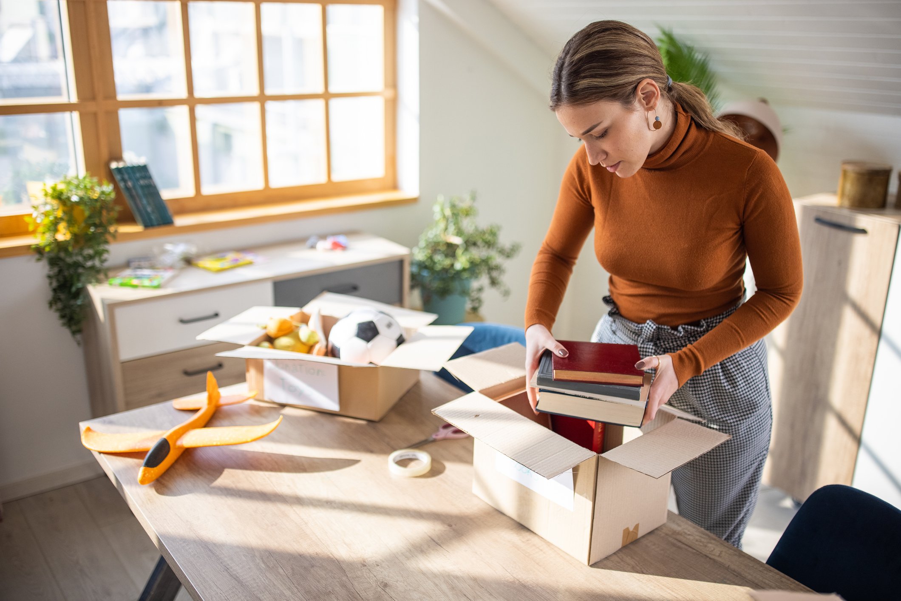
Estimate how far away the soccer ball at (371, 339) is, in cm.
174.5
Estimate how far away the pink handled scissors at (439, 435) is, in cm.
168.9
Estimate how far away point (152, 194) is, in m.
2.910
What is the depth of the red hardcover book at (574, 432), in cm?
152.3
